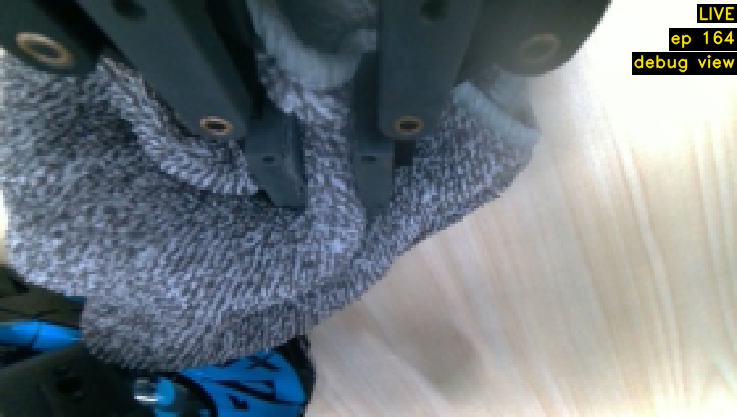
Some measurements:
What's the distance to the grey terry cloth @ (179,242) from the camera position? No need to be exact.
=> around 3 inches
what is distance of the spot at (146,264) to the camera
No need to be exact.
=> around 3 inches
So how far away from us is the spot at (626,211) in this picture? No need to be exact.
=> around 5 inches
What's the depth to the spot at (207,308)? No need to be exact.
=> around 3 inches
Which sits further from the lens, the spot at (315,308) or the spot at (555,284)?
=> the spot at (555,284)
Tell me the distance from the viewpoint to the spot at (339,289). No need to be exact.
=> around 4 inches
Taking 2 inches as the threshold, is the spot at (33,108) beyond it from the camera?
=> yes
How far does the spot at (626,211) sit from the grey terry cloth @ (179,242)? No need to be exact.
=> around 6 inches
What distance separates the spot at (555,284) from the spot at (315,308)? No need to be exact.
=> around 4 inches
